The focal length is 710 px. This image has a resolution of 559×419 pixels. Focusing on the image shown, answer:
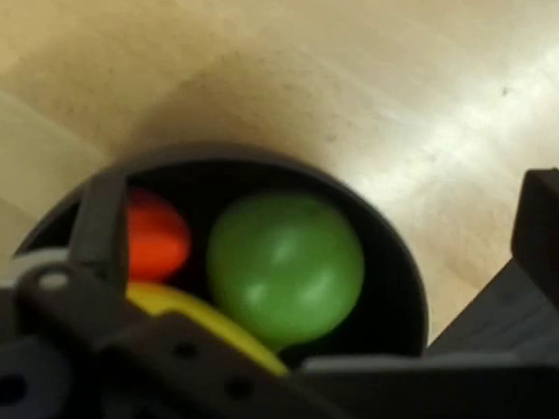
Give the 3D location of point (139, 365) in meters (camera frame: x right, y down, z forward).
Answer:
(-0.017, 0.019, 0.086)

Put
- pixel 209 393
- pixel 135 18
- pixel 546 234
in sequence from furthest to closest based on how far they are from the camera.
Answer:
pixel 135 18 → pixel 546 234 → pixel 209 393

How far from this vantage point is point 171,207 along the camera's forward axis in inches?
12.25

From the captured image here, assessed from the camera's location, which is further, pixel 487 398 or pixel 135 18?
pixel 135 18

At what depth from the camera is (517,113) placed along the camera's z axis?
1.077ft

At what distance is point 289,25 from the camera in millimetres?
294

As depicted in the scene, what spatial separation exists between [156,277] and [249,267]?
4.5 cm

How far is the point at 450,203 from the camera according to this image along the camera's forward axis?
0.339 metres

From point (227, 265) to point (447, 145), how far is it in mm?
116

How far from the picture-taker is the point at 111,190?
14.5 cm

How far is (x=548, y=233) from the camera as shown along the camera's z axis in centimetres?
15.4

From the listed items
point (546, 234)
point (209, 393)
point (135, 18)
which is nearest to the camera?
point (209, 393)

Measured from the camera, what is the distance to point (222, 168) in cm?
30.8

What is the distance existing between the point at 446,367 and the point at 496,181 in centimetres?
25.6

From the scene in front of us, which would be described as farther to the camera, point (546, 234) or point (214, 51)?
point (214, 51)

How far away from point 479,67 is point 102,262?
9.47 inches

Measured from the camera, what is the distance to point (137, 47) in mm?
289

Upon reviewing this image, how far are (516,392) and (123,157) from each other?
0.238 meters

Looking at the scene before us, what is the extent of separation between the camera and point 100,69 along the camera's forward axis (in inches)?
11.42

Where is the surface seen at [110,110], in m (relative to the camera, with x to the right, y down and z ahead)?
(-0.072, -0.042, 0.297)

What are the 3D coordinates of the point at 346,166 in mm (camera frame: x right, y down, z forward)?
(30, -20, 323)

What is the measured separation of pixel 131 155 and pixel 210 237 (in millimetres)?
50

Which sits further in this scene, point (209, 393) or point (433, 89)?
point (433, 89)
